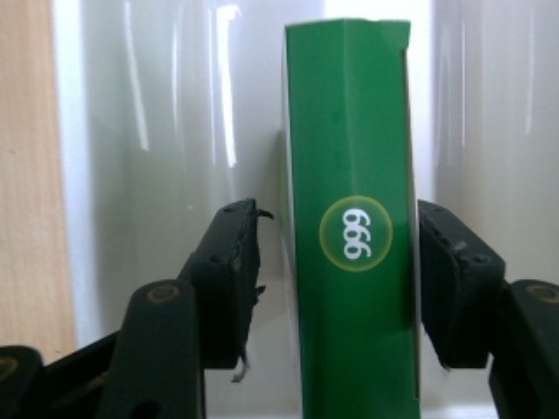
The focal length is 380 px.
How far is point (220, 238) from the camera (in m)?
0.085
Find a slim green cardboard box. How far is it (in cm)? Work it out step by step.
Location: (345, 54)
Endpoints: (291, 221), (408, 218)
Size in pixels = √((408 - 291)² + (221 - 218)²) = 117 px
True size ≈ 2.5 cm
Depth = focal length · true size / size in pixels = 380 · 2.5 / 117 = 8.1 cm
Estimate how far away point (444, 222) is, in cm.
9.0
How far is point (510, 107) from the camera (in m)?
0.226
